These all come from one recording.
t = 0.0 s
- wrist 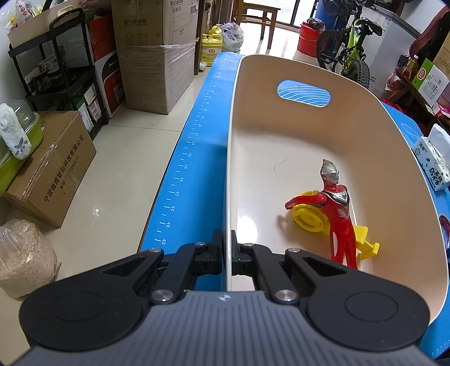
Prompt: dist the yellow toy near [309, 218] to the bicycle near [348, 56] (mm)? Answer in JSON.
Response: {"value_mm": 986}

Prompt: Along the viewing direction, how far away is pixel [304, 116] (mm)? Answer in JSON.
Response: {"value_mm": 286}

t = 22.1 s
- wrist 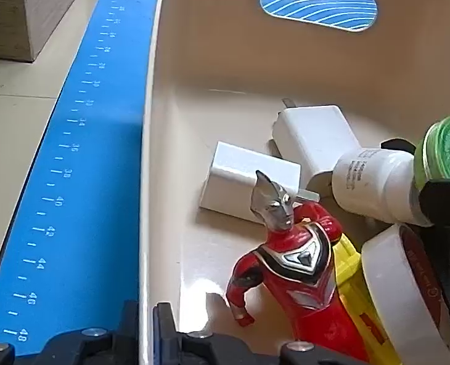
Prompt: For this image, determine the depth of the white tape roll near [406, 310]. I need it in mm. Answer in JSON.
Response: {"value_mm": 172}

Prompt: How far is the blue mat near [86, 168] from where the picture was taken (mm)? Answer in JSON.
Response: {"value_mm": 260}

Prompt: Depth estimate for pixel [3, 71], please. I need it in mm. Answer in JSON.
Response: {"value_mm": 918}

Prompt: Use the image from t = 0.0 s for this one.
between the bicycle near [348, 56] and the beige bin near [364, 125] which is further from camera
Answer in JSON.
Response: {"value": "bicycle"}

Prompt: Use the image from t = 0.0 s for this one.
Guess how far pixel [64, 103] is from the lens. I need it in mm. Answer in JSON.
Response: {"value_mm": 624}

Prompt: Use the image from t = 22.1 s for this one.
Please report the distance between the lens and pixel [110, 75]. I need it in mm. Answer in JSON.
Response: {"value_mm": 311}

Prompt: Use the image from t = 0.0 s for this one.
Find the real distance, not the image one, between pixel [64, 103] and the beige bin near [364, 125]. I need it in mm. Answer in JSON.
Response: {"value_mm": 978}

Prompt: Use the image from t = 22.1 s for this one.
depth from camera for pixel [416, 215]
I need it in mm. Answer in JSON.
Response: {"value_mm": 198}

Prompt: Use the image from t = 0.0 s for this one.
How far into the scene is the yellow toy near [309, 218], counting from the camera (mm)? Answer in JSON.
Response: {"value_mm": 208}

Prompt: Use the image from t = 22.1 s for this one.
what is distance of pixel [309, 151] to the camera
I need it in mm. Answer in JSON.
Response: {"value_mm": 260}

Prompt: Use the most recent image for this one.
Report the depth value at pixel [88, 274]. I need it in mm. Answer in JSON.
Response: {"value_mm": 222}

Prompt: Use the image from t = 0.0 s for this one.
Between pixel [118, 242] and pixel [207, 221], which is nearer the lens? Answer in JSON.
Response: {"value": "pixel [207, 221]"}

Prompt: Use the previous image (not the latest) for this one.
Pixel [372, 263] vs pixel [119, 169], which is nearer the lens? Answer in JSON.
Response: {"value": "pixel [372, 263]"}

